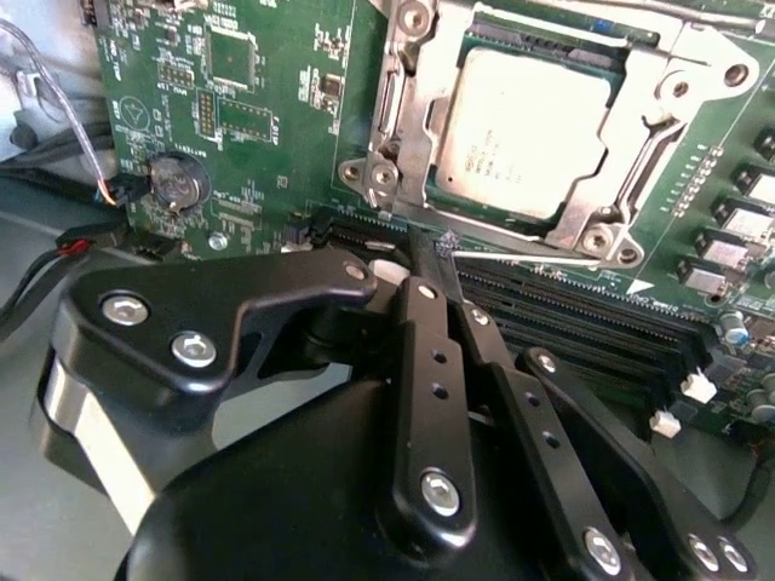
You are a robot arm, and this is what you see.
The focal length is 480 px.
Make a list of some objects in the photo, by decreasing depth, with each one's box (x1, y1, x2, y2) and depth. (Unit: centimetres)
1. black cable connector: [0, 220, 128, 344], 19.0 cm
2. black cable connector: [107, 173, 151, 207], 18.2 cm
3. thin white wire: [0, 18, 115, 203], 16.2 cm
4. green circuit board: [96, 0, 775, 393], 15.6 cm
5. metal CPU socket bracket: [339, 0, 759, 269], 11.6 cm

